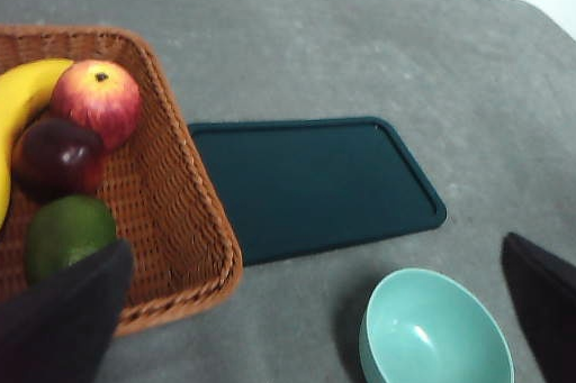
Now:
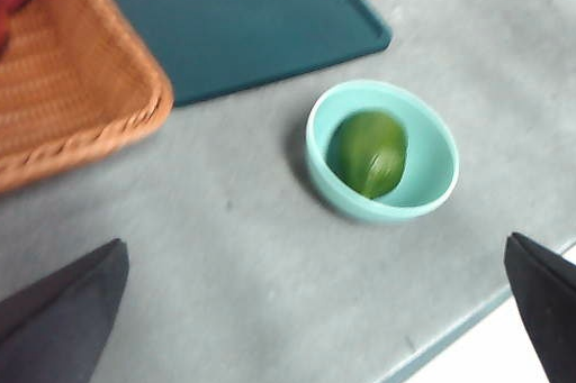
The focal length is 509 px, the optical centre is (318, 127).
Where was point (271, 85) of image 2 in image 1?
[328, 253]
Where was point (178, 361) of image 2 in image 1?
out of view
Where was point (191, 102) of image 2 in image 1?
[253, 263]
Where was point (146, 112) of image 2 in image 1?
[217, 284]
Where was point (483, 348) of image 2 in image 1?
out of view
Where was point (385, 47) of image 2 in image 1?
[439, 225]
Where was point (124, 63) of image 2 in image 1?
[202, 226]
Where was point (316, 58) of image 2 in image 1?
[373, 230]
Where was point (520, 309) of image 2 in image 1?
on the gripper
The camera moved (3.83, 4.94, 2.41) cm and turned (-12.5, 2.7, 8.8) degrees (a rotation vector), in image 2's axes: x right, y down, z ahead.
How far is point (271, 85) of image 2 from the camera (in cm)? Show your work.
Same point in image 1: (328, 253)
Lens distortion: small
Without the rotation = (328, 253) rotated by (12.5, -2.7, -8.8) degrees = (314, 139)
Parallax in y = 139 - 85 = 54 px
Pixels from centre = 139 - 127 = 12 px
Depth = (focal length * move down - pixels from centre * move ahead) / parallax = (509 * 4.94 - 12 * 2.41) / 54 = (2514.46 - 28.92) / 54 = 2485.54 / 54 = 46.0 cm
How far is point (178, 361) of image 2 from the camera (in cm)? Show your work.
Same point in image 1: out of view, so can't triangulate
Depth by eye ~ 30.6 cm
